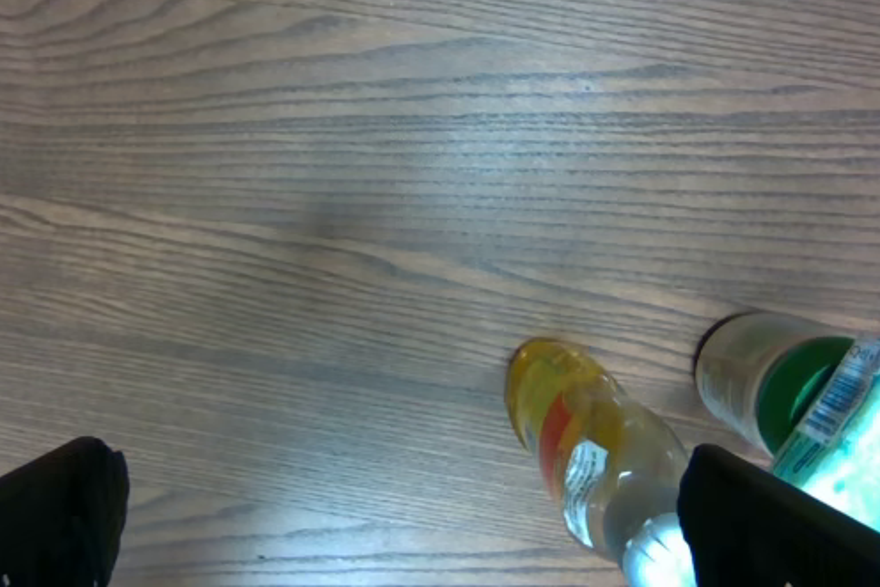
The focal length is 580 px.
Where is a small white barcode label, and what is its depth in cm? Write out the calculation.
Pixel: (864, 359)
Edges: (813, 438), (878, 341)
Span in pixels = sqrt((878 - 813)^2 + (438 - 341)^2) = 117 px
Actual span ≈ 4.5 cm
Distance from the camera = focal length * actual span / span in pixels = 580 * 4.5 / 117 = 22.3 cm
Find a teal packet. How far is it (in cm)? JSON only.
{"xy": [870, 451], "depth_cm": 21.5}
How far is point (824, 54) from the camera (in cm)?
30.3
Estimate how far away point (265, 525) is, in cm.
34.5
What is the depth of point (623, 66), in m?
0.307
